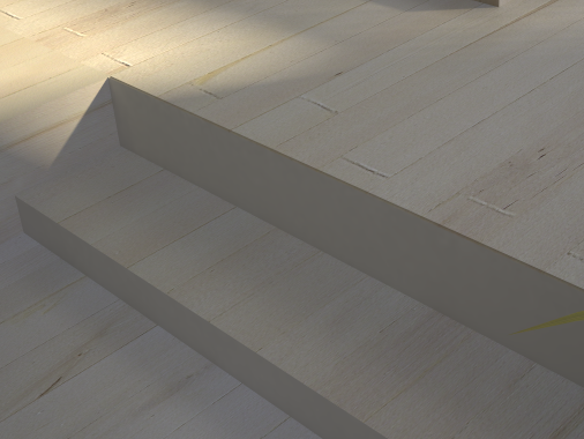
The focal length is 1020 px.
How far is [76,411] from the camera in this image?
5.68ft

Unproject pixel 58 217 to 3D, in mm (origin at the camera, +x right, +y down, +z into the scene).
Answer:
(-471, -4, 2068)

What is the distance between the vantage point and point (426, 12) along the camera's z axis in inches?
93.8

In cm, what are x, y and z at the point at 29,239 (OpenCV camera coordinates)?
(-56, 4, 218)

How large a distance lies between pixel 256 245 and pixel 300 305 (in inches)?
8.1

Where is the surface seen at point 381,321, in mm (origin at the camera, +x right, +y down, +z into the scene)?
(149, 168, 1716)

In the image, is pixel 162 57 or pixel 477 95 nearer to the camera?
pixel 477 95

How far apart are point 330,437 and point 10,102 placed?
40.1 inches

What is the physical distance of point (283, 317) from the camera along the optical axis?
68.8 inches

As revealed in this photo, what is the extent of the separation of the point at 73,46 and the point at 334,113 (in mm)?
735

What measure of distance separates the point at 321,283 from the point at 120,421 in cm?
41

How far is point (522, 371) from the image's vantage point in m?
1.59

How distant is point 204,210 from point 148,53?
464 millimetres

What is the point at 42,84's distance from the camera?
7.23 ft

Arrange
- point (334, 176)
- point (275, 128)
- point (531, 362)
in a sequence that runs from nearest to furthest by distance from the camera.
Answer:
point (531, 362) < point (334, 176) < point (275, 128)

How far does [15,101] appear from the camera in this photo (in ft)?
7.04

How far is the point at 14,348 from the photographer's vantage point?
188 cm

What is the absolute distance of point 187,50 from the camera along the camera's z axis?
7.55 ft

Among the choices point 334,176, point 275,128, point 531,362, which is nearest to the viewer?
point 531,362

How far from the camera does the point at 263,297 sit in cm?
180

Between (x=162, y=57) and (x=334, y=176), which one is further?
(x=162, y=57)

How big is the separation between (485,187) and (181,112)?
26.0 inches

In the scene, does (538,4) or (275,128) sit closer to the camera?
(275,128)
